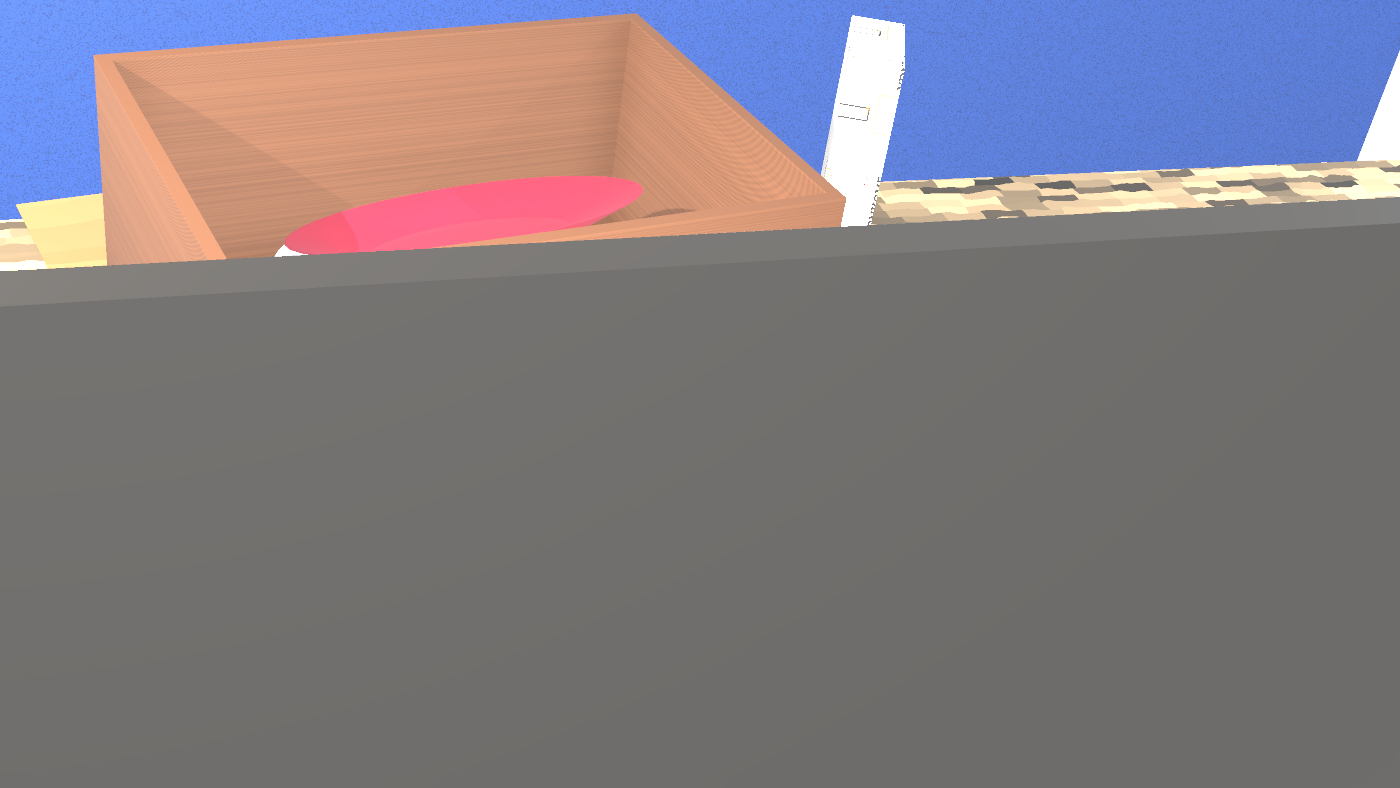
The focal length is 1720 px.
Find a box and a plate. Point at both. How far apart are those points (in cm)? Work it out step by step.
Box: at (864, 114), depth: about 129.0 cm
Plate: at (467, 214), depth: about 124.6 cm
Gap across the image: about 30.2 cm
Depth gap = 129.0 - 124.6 = 4.4 cm
Total distance = sqrt(gap across the image^2 + depth gap^2) = sqrt(30.2^2 + 4.4^2) = 30.5 cm
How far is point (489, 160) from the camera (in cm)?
131.0
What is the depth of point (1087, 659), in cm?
77.5
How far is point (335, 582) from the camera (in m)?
0.603
